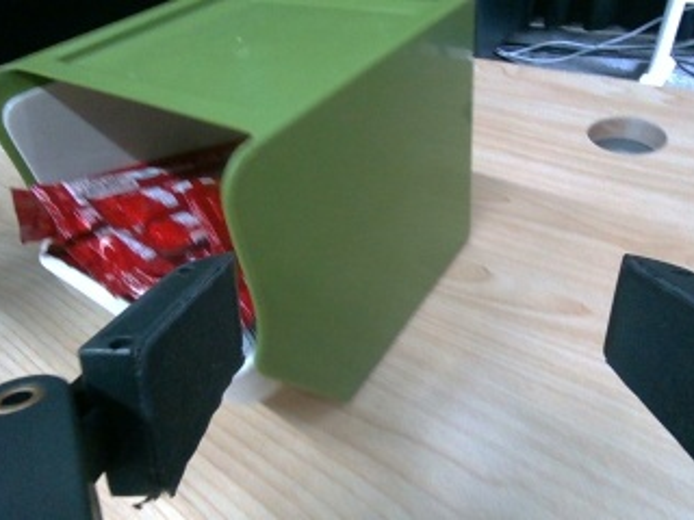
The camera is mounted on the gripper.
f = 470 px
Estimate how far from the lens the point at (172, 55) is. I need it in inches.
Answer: 7.2 in
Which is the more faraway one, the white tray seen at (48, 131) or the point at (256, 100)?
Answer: the white tray seen at (48, 131)
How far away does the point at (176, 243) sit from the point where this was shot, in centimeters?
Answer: 17.4 cm
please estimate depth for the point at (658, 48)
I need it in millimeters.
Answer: 1466 mm
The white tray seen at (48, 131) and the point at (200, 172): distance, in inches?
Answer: 2.4 in
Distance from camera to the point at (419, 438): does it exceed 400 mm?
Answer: no
